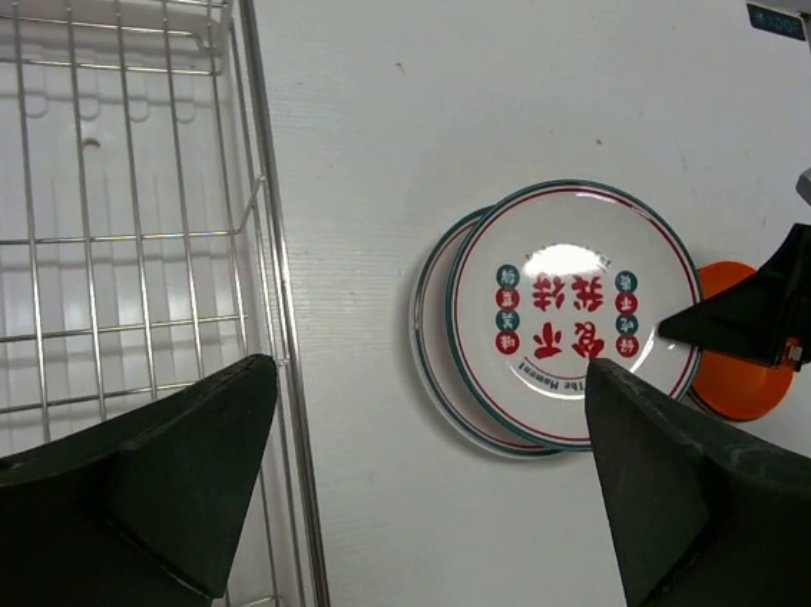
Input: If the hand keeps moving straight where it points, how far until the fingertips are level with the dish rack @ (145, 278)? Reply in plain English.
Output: To be level with the dish rack, the gripper must still advance 6.0 inches.
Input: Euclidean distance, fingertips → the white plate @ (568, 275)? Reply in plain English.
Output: The white plate @ (568, 275) is located 11.8 inches from the end effector's fingertips.
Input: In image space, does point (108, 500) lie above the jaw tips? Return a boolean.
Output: False.
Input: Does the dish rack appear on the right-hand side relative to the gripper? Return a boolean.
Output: false
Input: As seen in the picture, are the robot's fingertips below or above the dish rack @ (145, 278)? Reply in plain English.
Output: In the picture, the robot's fingertips are below the dish rack @ (145, 278).
